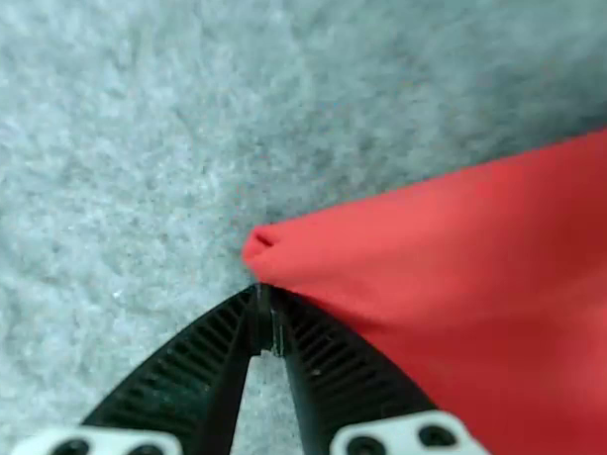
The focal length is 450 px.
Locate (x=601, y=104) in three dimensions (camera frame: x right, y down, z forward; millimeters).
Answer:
(68, -28, 104)

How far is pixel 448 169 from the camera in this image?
0.11 metres

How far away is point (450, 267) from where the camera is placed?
4.50 inches

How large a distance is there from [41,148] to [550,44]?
0.383 ft

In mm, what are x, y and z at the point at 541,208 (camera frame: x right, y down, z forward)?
(56, -5, 109)

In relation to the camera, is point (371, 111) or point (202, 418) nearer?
point (202, 418)

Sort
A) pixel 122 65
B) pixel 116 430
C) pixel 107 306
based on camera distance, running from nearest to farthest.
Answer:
pixel 116 430 < pixel 122 65 < pixel 107 306

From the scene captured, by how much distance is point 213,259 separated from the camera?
0.12m

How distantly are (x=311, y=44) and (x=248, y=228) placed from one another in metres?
0.05

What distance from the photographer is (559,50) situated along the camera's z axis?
10.0 centimetres

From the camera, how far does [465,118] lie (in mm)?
105

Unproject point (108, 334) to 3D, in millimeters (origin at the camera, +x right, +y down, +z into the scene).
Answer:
(-55, 30, 125)

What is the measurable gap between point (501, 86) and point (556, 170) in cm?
2.3

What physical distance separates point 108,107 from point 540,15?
0.10m

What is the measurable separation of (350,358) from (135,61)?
8.0 centimetres

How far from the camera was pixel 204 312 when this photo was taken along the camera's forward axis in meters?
0.12

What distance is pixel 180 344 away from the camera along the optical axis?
3.93 inches

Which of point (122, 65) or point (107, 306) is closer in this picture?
point (122, 65)

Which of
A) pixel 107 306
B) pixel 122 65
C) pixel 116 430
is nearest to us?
pixel 116 430

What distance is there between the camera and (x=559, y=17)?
97mm

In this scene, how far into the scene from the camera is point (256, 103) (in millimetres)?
101

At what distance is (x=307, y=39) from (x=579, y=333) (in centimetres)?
10.5

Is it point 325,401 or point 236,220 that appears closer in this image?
point 325,401
